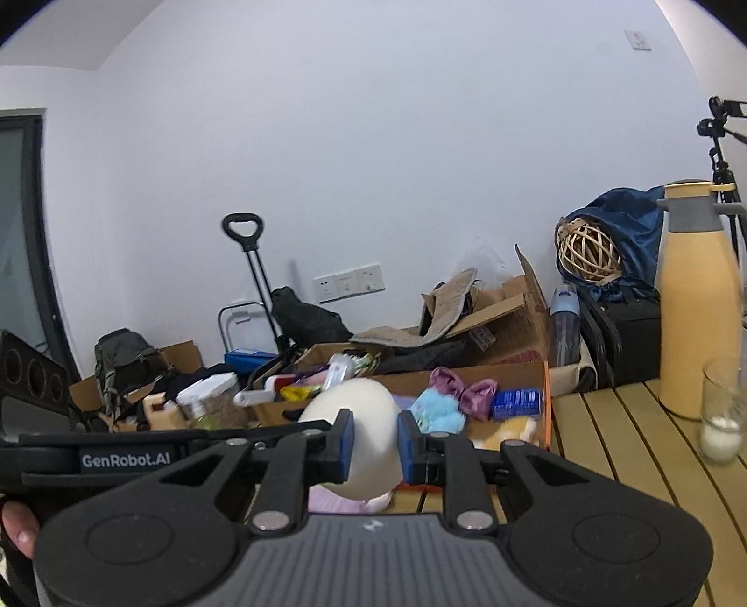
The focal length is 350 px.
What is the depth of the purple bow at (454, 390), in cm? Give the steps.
Physical size ≈ 10.1 cm
Endpoints: (429, 383), (492, 401)
Size in the image = √((492 − 429)² + (401 − 383)²) = 66 px
Distance from the camera = focal length × physical size / size in the image = 350 × 10.1 / 66 = 53.6 cm
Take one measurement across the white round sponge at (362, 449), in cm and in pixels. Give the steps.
Physical size ≈ 5.2 cm
Endpoints: (338, 385), (380, 495)
Size in the image = √((380 − 338)² + (495 − 385)²) = 118 px
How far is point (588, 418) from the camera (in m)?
0.424
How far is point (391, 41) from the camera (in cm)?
87.0
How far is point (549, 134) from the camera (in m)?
0.832
